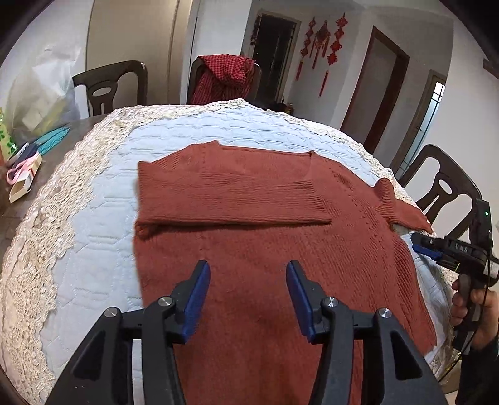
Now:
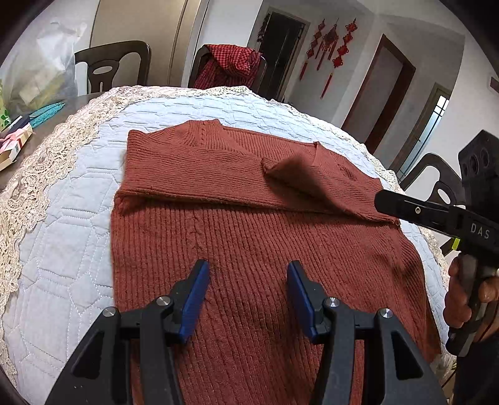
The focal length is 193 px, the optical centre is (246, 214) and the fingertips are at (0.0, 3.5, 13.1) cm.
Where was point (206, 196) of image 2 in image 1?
[212, 219]
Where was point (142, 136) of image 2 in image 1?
[150, 166]
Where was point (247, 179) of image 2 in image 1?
[245, 199]
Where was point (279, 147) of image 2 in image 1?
[275, 162]
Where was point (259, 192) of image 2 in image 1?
[257, 211]
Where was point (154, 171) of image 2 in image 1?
[165, 200]
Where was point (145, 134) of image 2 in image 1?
[153, 163]
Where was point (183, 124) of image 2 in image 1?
[186, 148]
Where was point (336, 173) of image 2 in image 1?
[330, 182]
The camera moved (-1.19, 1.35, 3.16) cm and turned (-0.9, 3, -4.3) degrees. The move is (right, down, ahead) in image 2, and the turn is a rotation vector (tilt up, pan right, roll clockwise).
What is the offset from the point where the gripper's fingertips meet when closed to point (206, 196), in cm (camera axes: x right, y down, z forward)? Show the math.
Match in image 1: (212, 219)
Lens distortion: small
Corrected for the turn = (212, 219) rotated by (0.9, -3, 4.3) degrees = (201, 213)
Shift in y = 213 − 196 = 17 px
Pixels from centre = 213 − 214 = -1 px
Depth = (focal length × move down − pixels from centre × move ahead) ÷ shift = (193 × 1.35 − (-1) × 3.16) ÷ 17 = (260.55 − (-3.16)) ÷ 17 = 263.71 ÷ 17 = 15.5 cm
Right of the camera = (x − centre x) × depth ÷ focal length = (206 − 246) × 15.5 ÷ 193 = -3.2 cm
Down from the camera = (y − centre y) × depth ÷ focal length = (196 − 214) × 15.5 ÷ 193 = -1.4 cm
Offset = (right, down, depth) − fingertips = (-3.2, -1.4, 15.5) − (0.0, 3.5, 13.1) = (-3.2, -4.9, 2.4) cm
Between the fingers? no
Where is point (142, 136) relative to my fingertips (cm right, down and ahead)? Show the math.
Match in image 1: (150, 166)
Lens distortion: too large to triangulate
Depth ≈ 18.1 cm
Right of the camera ≈ -11.8 cm
Down from the camera ≈ -8.8 cm
Offset = (right, down, depth) − fingertips = (-11.8, -8.8, 18.1) − (0.0, 3.5, 13.1) = (-11.8, -12.3, 5.0) cm
Between the fingers? no
